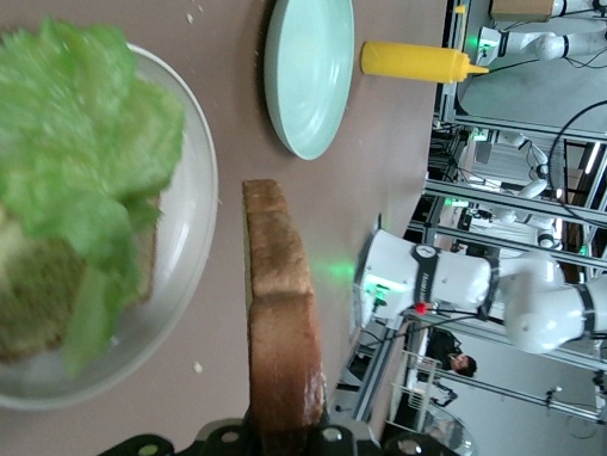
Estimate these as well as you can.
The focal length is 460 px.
For my depth test, please say which of the held slice at (279, 315) and the lettuce at (70, 135) is the farther object.

lettuce

depth of the spot at (68, 318)
Answer in centimetres.

24.6

Range to the spot at (317, 68)? Answer in centimetres.

54.6

How far apart, point to point, are the spot at (403, 246) and the held slice at (279, 315)? Answer in centimetres.

93.2

Depth check: is the spot at (403, 246) in front of the spot at (193, 69) from the camera's point of view? Reply YES or NO.

NO

What's the distance between the lettuce at (70, 135) and the spot at (190, 82)? Answer in centimetres.

15.4

